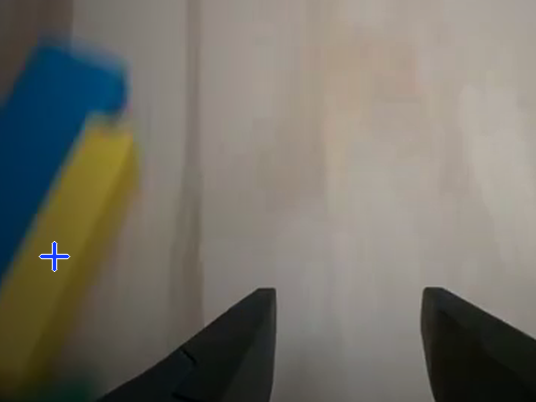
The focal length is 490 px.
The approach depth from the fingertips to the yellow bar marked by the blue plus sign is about 1 inch.
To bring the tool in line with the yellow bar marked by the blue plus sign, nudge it left.
